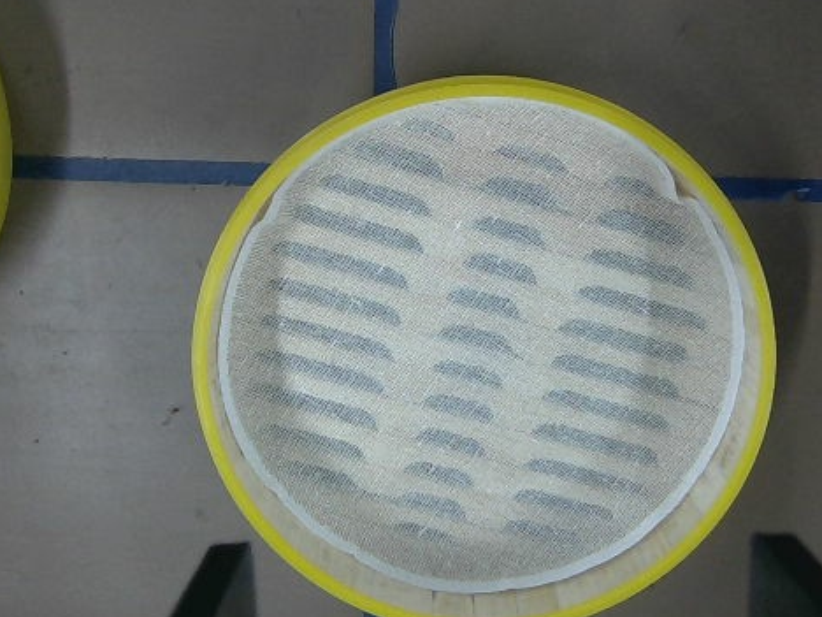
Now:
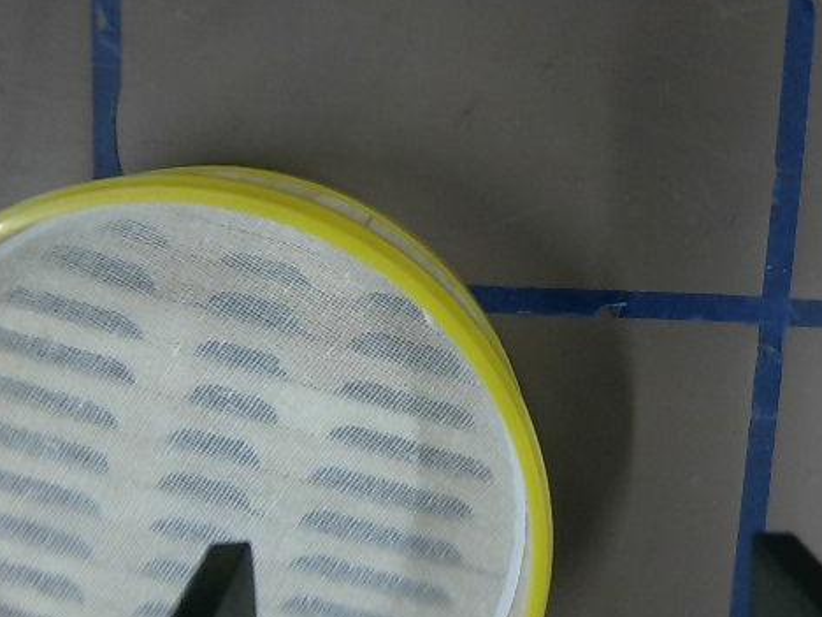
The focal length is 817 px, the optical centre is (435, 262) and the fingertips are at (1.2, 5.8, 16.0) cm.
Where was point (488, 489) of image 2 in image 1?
[705, 335]
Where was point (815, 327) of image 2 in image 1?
out of view
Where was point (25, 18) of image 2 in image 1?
out of view
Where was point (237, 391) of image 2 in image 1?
[505, 258]
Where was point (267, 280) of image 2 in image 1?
[533, 167]
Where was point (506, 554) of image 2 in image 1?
[720, 386]
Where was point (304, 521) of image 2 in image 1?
[555, 362]
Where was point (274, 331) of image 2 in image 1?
[538, 208]
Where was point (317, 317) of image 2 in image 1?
[572, 197]
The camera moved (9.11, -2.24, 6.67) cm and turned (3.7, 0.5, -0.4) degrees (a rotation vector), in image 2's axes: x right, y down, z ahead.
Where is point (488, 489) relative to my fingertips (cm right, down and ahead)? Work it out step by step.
Same point in image 1: (705, 335)
Lens distortion: small
With the camera's turn undone = (705, 335) rotated by (-3.7, -0.5, 0.4) degrees = (699, 390)
Parallax in x = 699 − 488 = 211 px
Pixels from centre = 699 − 435 = 264 px
Depth = (focal length × move right − pixels from centre × move ahead) / parallax = (817 × 9.11 − 264 × 6.67) / 211 = (7442.87 − 1760.88) / 211 = 5681.99 / 211 = 26.9 cm
Right of the camera = (x − centre x) × depth / focal length = (488 − 435) × 26.9 / 817 = 1.7 cm
Down from the camera = (y − centre y) × depth / focal length = (489 − 262) × 26.9 / 817 = 7.5 cm
From the fingertips = (right, down, depth) − fingertips = (1.7, 7.5, 26.9) − (1.2, 5.8, 16.0) = (0.5, 1.7, 10.9) cm
Between the fingers? no
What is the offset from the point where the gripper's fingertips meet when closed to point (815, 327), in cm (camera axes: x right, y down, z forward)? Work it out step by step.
Same point in image 1: out of view, so can't triangulate
Depth ≈ 29.1 cm
Right of the camera = (x − centre x) × depth / focal length = (815 − 435) × 29.1 / 817 = 13.5 cm
Down from the camera = (y − centre y) × depth / focal length = (327 − 262) × 29.1 / 817 = 2.3 cm
From the fingertips = (right, down, depth) − fingertips = (13.5, 2.3, 29.1) − (1.2, 5.8, 16.0) = (12.3, -3.5, 13.1) cm
Between the fingers? no
